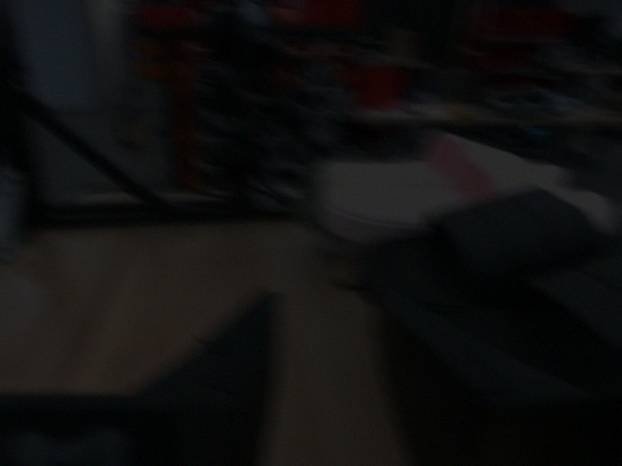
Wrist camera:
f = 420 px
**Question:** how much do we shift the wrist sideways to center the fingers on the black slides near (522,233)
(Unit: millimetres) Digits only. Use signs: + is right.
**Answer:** +124

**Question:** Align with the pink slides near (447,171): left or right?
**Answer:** right

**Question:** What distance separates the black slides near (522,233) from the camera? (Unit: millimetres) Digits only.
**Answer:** 233

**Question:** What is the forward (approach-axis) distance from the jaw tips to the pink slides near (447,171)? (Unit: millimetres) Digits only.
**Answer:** 320

